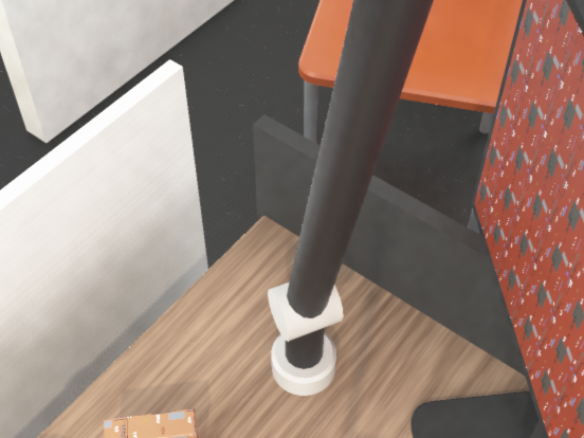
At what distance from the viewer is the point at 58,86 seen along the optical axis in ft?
6.96

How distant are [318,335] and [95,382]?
0.25m

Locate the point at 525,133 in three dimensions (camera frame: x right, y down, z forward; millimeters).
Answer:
(191, -70, 709)

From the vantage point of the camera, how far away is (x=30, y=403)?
110.2 cm

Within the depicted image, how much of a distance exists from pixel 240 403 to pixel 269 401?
0.03 meters

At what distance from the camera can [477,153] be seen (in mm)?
2173

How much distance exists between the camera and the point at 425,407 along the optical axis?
89.7cm

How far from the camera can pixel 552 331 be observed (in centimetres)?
68.8

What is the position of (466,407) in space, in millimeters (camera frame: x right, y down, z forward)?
(179, 195, 897)

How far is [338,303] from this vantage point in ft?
2.69

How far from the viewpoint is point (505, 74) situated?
29.42 inches

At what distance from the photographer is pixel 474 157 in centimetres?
216.7
